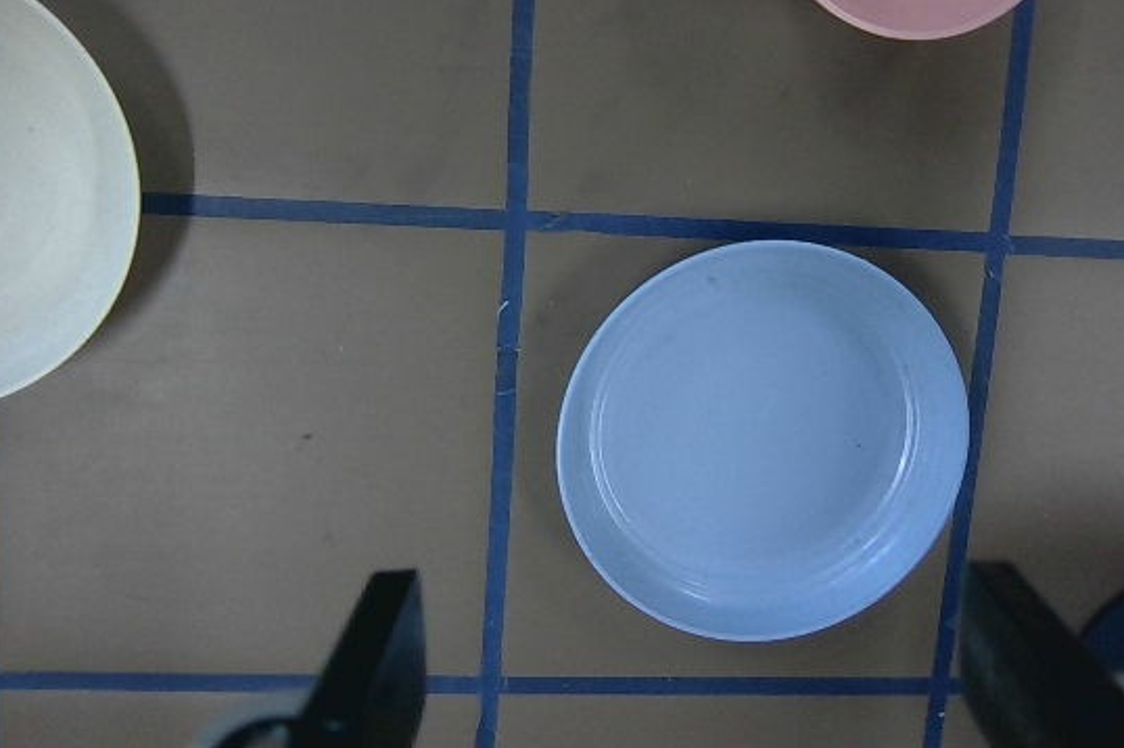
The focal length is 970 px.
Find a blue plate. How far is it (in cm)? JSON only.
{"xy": [765, 414], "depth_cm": 48.5}
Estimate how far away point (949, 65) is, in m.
0.469
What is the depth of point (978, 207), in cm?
48.1
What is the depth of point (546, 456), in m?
0.481
